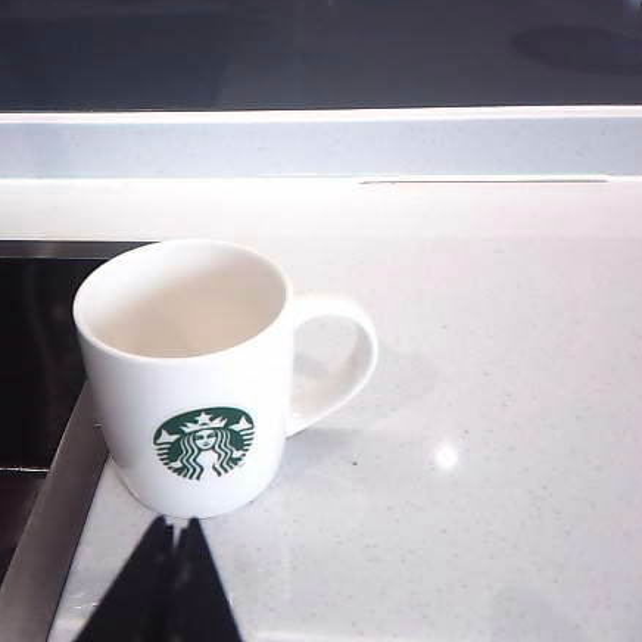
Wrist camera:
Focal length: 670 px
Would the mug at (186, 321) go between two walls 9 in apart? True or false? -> True.
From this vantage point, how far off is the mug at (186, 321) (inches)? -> 12.2 in.
